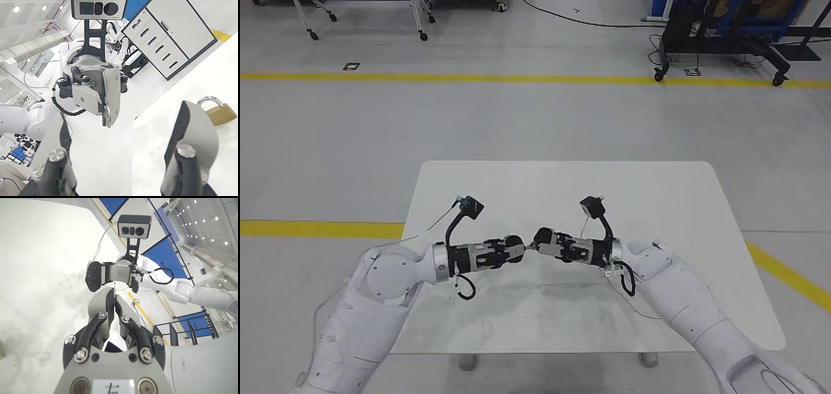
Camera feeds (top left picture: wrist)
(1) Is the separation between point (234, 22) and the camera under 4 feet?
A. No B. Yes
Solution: A.
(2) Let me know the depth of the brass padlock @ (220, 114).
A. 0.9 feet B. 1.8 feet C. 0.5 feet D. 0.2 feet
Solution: A.
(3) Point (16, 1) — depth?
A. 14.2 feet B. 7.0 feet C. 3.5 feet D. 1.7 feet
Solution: A.
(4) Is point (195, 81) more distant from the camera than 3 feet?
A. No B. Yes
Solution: A.
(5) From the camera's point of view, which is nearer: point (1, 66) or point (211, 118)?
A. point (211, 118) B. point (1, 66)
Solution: A.
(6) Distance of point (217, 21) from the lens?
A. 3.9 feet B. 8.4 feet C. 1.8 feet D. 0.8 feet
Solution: B.
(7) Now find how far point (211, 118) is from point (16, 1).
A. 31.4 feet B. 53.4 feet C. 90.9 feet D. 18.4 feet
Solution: D.
